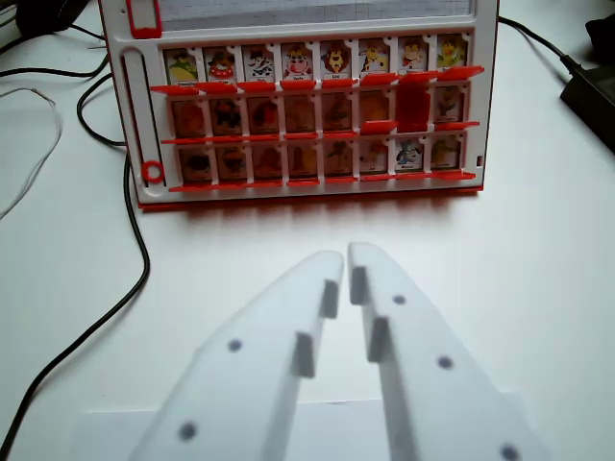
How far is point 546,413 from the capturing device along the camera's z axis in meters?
0.212

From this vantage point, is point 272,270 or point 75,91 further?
point 75,91

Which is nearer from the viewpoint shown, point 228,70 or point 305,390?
point 305,390

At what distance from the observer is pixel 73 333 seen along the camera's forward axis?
24.6 centimetres

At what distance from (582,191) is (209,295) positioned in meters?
0.338

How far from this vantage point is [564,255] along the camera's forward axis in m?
0.269

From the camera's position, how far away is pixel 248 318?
72 millimetres

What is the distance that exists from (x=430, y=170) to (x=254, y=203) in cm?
16.2

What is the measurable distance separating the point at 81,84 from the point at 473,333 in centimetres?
48.4

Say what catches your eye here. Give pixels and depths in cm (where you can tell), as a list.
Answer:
- smooth white tabletop (480, 288): 25.7 cm
- red slider ring (152, 174)
- red-and-white plastic game board (307, 106): 27.9 cm

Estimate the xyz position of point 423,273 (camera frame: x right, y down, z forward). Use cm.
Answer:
(8.9, 4.2, 26.5)

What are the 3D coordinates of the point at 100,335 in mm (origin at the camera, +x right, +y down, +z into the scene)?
(-154, 85, 245)

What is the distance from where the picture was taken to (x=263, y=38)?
26.2 cm

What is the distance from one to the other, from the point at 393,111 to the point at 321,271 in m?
0.228

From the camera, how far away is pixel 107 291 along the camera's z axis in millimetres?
262

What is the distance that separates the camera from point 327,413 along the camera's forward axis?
21.4 centimetres

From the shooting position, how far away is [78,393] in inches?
8.83

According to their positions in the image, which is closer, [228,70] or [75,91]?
[228,70]
